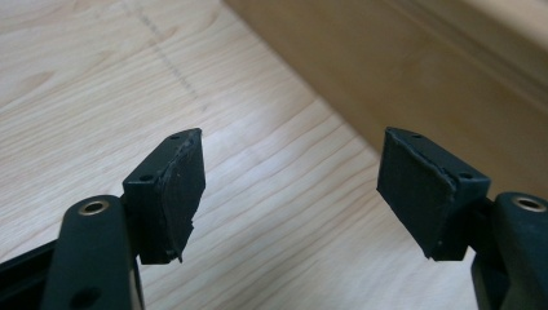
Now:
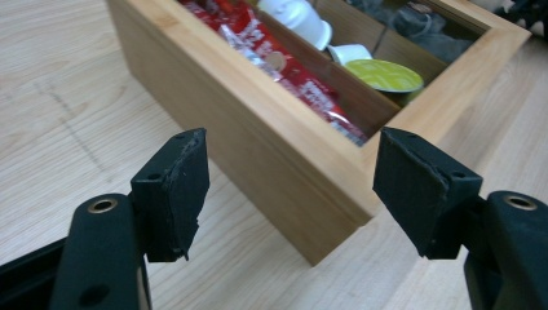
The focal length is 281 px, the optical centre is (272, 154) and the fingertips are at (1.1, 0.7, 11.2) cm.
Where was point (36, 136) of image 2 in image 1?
[125, 56]
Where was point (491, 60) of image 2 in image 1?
out of view
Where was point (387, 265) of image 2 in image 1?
out of view
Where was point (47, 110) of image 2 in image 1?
[135, 31]
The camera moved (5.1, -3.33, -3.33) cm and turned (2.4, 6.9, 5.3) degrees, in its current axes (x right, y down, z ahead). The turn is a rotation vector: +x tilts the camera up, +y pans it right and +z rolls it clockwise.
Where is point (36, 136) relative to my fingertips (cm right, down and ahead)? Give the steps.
Same point in image 1: (125, 56)
Lens distortion: small
With the camera's turn undone = (125, 56) rotated by (-2.4, -6.9, -5.3) degrees = (72, 78)
Parallax in y = 78 − 136 = -58 px
Pixels from centre = 78 − 154 = -76 px
Depth = (focal length × move down − pixels from centre × move ahead) ÷ parallax = (281 × (-3.33) − (-76) × (-3.33)) ÷ (-58) = (-935.73 − 253.08) ÷ (-58) = -1188.81 ÷ (-58) = 20.5 cm
Right of the camera ≈ -17.4 cm
Down from the camera ≈ -1.3 cm
From the fingertips = (right, down, depth) − fingertips = (-17.4, -1.3, 20.5) − (1.1, 0.7, 11.2) = (-18.5, -2.0, 9.3) cm
Between the fingers? no
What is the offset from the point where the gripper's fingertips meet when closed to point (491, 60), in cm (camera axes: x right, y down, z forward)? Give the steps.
Same point in image 1: out of view, so can't triangulate
Depth by eye ≈ 18.3 cm
Right of the camera ≈ 14.5 cm
Down from the camera ≈ -6.2 cm
From the fingertips = (right, down, depth) − fingertips = (14.5, -6.2, 18.3) − (1.1, 0.7, 11.2) = (13.4, -6.9, 7.1) cm
Between the fingers? no
